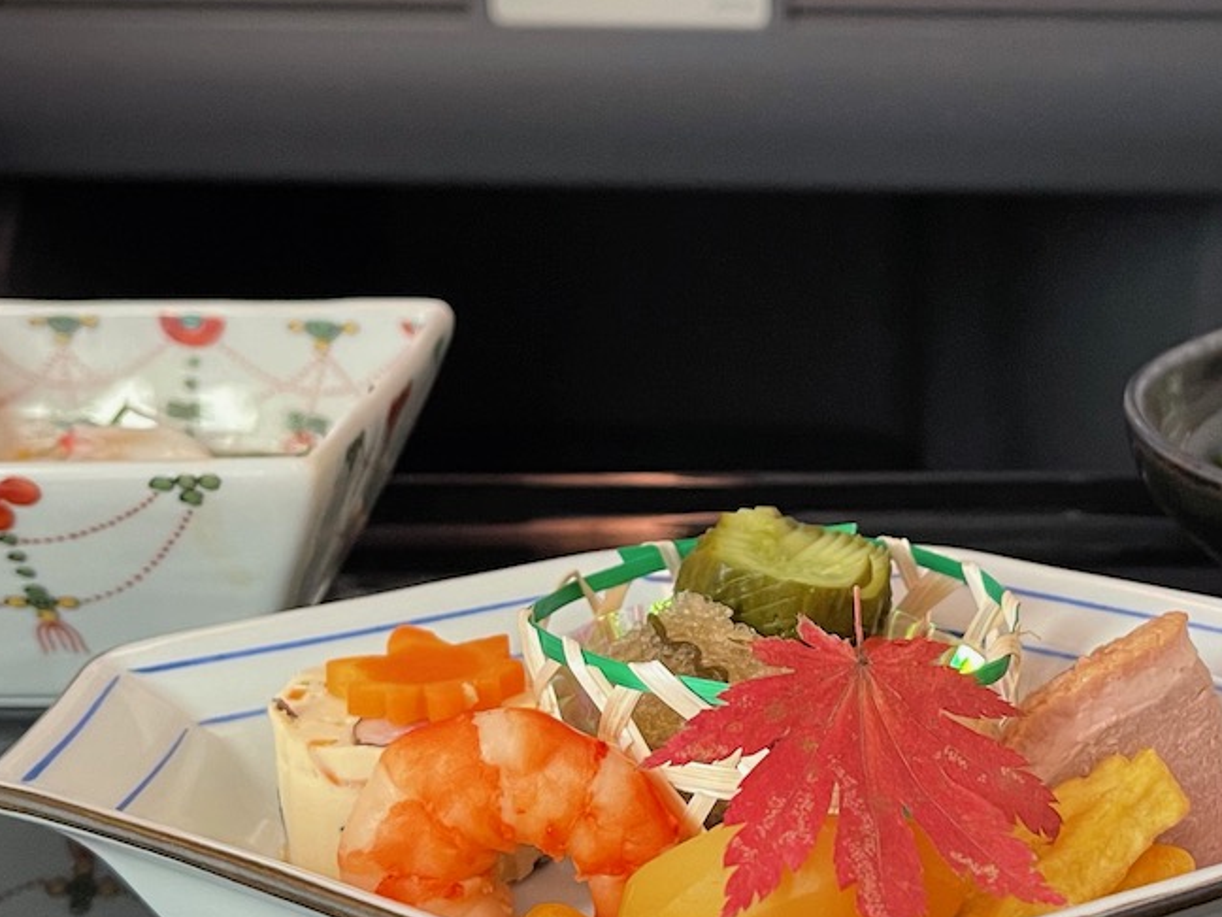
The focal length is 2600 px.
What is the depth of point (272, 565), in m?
0.369
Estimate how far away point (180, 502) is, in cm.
36.0
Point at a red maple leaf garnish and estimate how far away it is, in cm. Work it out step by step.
Location: (868, 774)
Edge pixels: (691, 719), (1049, 836)
Size in pixels = sqrt((1049 - 691)^2 + (836 - 719)^2) = 377 px
Actual size: about 4.2 cm
Distance = focal length * actual size / size in pixels = 2600 * 4.2 / 377 = 29.0 cm
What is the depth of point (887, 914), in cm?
27.5
